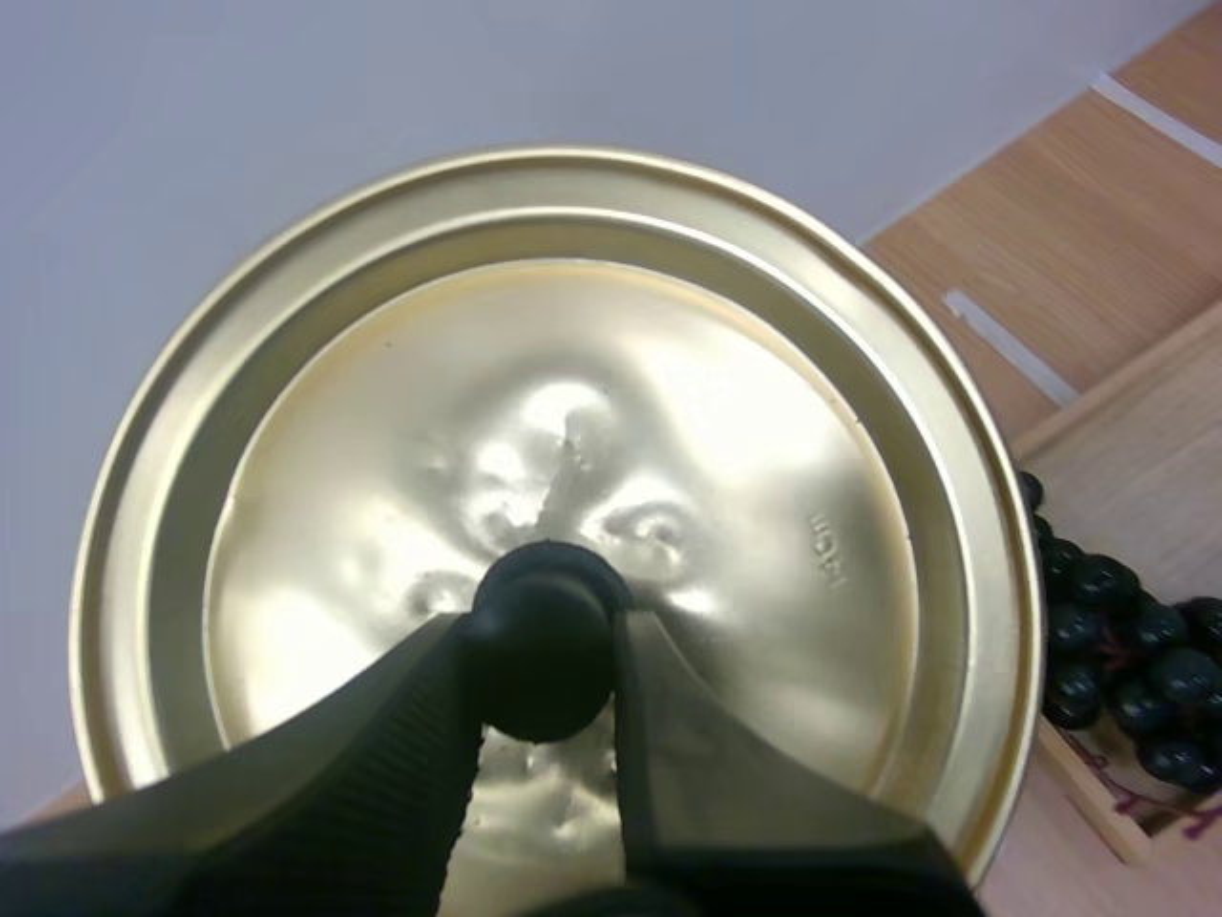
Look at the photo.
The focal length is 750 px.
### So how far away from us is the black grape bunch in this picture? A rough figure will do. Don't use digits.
Two hundred eighty-six millimetres.

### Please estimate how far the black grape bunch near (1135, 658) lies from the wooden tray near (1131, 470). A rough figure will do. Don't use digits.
One hundred three millimetres.

